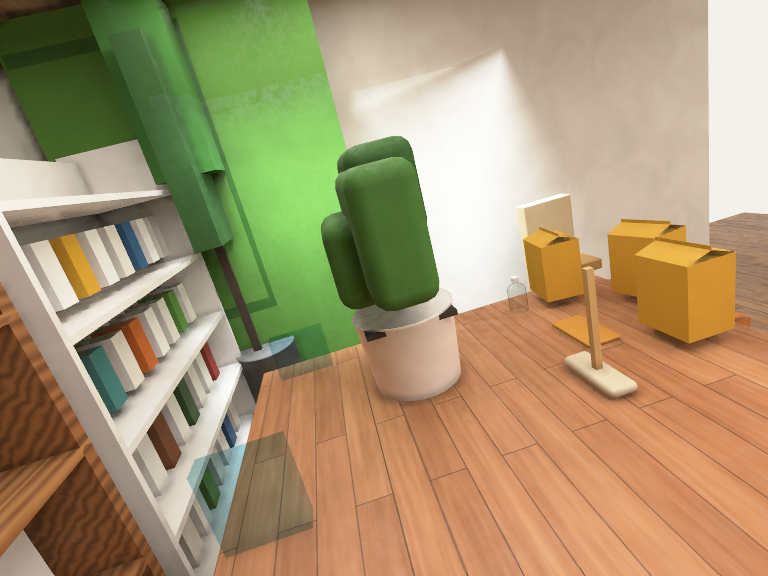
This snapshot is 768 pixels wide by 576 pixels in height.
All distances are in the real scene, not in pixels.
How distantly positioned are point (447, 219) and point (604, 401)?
250.4 centimetres

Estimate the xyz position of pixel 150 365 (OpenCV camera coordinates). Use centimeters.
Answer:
(-116.9, 38.8, 200.5)

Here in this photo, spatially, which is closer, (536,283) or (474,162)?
(536,283)

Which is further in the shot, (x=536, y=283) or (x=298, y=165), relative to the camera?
(x=298, y=165)

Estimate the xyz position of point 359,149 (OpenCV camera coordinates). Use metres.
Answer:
(-0.084, -0.474, 1.370)

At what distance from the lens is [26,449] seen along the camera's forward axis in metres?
1.221

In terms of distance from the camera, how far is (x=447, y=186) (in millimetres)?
3486

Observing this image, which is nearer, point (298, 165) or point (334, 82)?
point (298, 165)

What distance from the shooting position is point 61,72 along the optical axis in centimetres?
246.2

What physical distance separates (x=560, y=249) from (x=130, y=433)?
1.938 m

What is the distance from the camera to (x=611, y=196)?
3.776m

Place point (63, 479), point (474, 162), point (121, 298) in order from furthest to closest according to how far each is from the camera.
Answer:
1. point (474, 162)
2. point (121, 298)
3. point (63, 479)

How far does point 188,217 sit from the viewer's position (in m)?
2.427

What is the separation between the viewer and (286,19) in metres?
2.591

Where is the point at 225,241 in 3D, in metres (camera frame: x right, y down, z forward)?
(-1.036, -0.304, 2.617)

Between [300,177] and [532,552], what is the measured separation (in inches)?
101.42

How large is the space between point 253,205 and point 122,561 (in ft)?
6.962

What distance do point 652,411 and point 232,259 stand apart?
2638 mm

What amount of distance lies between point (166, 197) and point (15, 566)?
2082 mm

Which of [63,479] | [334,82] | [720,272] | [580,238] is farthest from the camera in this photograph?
[580,238]

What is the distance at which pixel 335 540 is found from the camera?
1022mm

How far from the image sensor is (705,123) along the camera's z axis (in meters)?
3.747

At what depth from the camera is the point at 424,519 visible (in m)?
1.015
